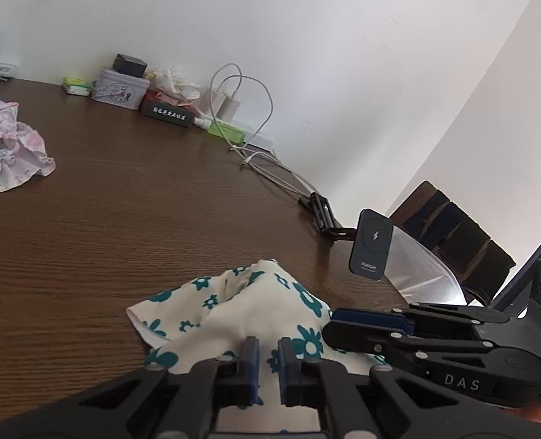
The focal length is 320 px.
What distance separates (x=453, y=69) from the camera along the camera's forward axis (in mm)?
995

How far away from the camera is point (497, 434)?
44 millimetres

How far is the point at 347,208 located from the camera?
123.1cm

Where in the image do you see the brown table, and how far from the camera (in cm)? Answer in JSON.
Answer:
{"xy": [96, 239], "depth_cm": 24.2}

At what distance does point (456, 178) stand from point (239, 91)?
94.2cm

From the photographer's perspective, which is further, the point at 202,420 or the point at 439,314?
the point at 439,314

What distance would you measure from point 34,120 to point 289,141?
2.255ft

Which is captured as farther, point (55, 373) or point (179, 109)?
point (179, 109)

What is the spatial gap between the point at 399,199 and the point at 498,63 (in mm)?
834

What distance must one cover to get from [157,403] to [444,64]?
129.7cm

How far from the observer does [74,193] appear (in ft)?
0.90

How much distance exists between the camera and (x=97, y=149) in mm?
371

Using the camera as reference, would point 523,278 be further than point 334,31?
Yes

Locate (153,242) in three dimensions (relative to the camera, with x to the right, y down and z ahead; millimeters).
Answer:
(-108, 19, 279)

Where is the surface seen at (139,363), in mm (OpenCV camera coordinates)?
(-83, 87, 172)

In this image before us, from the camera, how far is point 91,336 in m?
0.17

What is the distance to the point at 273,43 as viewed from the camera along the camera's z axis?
704 mm

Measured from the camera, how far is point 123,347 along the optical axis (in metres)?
0.17
